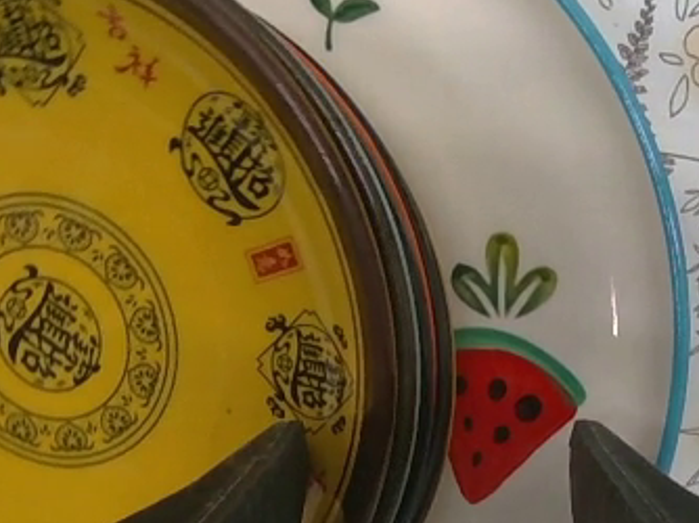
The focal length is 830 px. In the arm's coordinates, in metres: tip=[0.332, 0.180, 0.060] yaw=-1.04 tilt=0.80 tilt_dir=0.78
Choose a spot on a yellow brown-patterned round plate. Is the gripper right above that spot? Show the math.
Yellow brown-patterned round plate: pixel (74, 254)
Spot straight below the gripper: (436, 441)
Gap right in the picture ≈ -0.069 m
Gap up in the picture ≈ 0.033 m
Picture right, in the arm's axes = (cos(yaw), sin(yaw)) = (cos(-1.04), sin(-1.04)) = (0.506, -0.862)
Picture up, in the arm's axes = (-sin(yaw), cos(yaw)) = (0.862, 0.506)
Move = gap right × picture right + gap up × picture up = -0.069 × (0.506, -0.862) + 0.033 × (0.862, 0.506) = (-0.006, 0.076) m
New position = tip + move = (0.332, 0.180) + (-0.006, 0.076) = (0.326, 0.256) m
Length of the move = √((-0.006)² + 0.076²) = 0.076 m
Lined up (within 0.02 m)? 0.076 ≥ 0.02, so no
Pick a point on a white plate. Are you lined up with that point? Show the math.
White plate: pixel (488, 84)
Spot straight below the gripper: (436, 441)
Gap right in the picture ≈ 0.005 m
Gap up in the picture ≈ 0.067 m
Picture right, in the arm's axes = (cos(yaw), sin(yaw)) = (cos(-1.04), sin(-1.04)) = (0.506, -0.862)
Picture up, in the arm's axes = (-sin(yaw), cos(yaw)) = (0.862, 0.506)
Move = gap right × picture right + gap up × picture up = 0.005 × (0.506, -0.862) + 0.067 × (0.862, 0.506) = (0.060, 0.030) m
New position = tip + move = (0.332, 0.180) + (0.060, 0.030) = (0.392, 0.210) m
Length of the move = √(0.060² + 0.030²) = 0.067 m
Lined up (within 0.02 m)? 0.067 ≥ 0.02, so no
